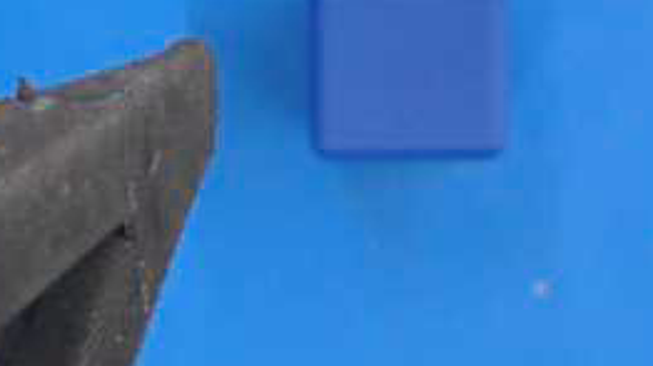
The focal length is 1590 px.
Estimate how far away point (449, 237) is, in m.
0.359
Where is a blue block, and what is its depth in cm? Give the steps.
Pixel: (412, 65)
Edge pixels: (312, 64), (507, 64)
Size in pixels = 507 − 312 = 195 px
Physical size ≈ 3.8 cm
Depth = focal length × physical size ÷ size in pixels = 1590 × 3.8 ÷ 195 = 31.0 cm
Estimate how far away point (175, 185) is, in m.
0.155
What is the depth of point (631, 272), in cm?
36.1
